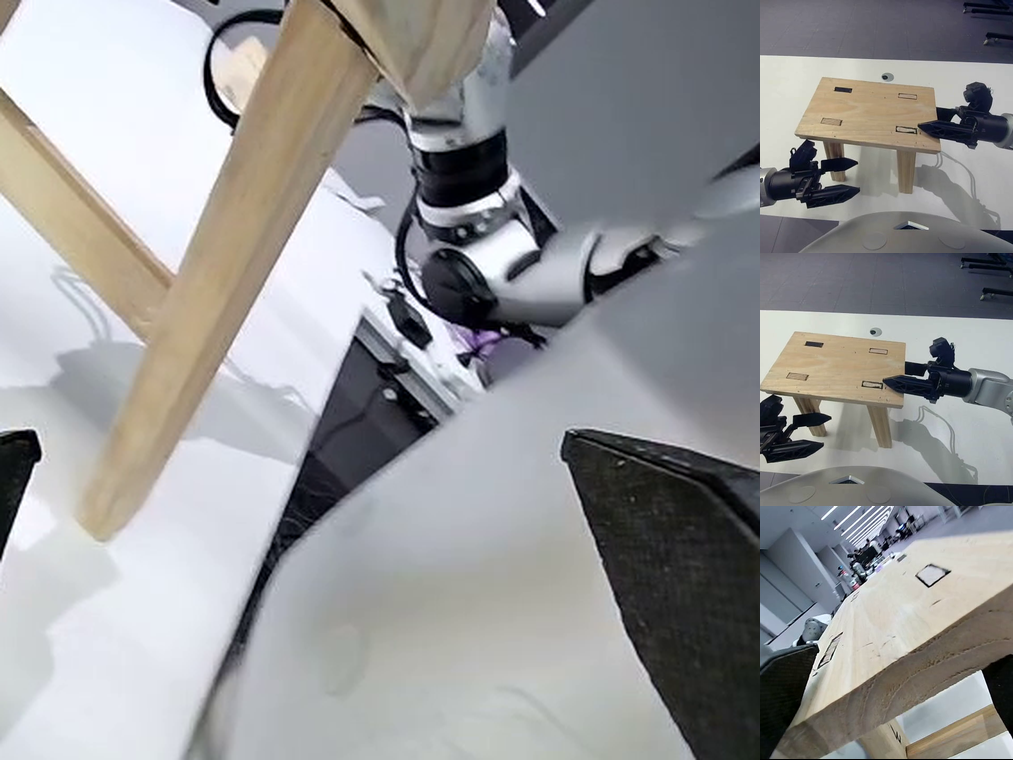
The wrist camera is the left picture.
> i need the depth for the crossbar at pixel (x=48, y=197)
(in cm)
About 19.7cm from the camera.
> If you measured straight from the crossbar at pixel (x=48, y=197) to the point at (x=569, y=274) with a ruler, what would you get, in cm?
They're about 31.4cm apart.
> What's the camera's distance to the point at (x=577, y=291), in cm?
Close to 38.2cm.
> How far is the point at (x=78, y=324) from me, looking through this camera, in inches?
Close to 11.5in.
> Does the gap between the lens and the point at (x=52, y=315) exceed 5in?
Yes
